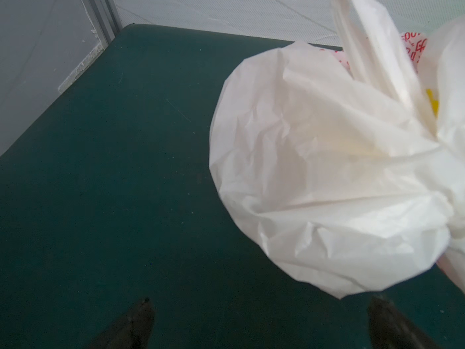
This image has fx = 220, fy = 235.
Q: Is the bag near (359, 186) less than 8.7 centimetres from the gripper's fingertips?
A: yep
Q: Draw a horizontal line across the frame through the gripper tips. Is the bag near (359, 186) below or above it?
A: above
